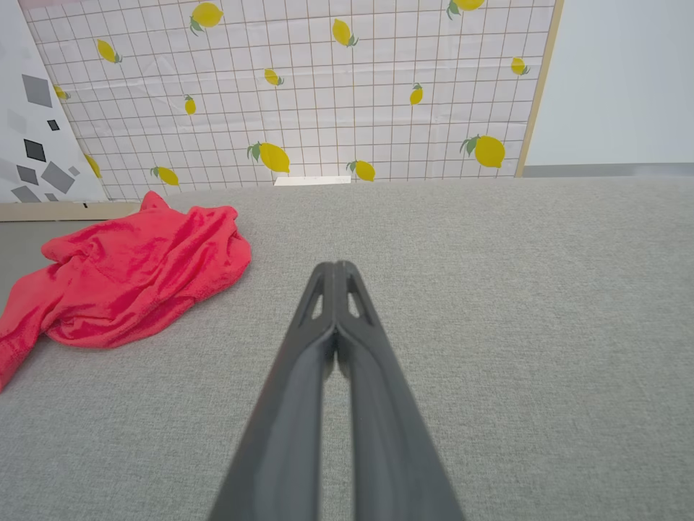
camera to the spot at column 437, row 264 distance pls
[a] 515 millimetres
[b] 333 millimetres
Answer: b
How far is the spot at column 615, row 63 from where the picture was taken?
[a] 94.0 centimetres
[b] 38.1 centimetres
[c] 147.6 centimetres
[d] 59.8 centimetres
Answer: a
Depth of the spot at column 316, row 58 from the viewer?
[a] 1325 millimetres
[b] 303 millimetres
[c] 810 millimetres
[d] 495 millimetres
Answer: c
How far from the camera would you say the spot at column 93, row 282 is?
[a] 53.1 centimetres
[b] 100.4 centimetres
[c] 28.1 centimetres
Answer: c
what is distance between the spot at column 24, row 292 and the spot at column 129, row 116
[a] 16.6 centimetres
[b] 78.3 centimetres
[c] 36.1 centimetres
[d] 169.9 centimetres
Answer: b
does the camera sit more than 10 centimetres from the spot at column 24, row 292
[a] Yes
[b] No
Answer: a
